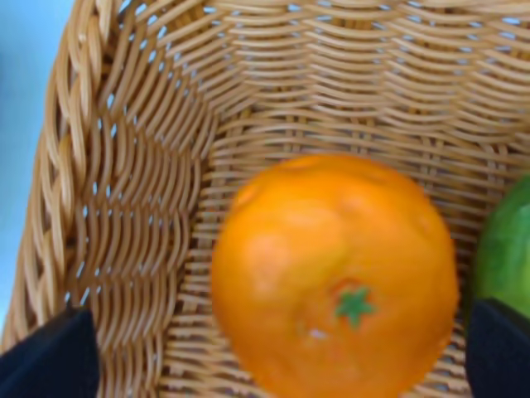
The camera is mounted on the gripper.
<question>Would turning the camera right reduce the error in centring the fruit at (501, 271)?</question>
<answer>Yes</answer>
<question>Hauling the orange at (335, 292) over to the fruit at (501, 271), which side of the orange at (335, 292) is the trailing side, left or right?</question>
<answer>Left</answer>
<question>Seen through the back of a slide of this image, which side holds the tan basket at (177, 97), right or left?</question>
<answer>Right</answer>
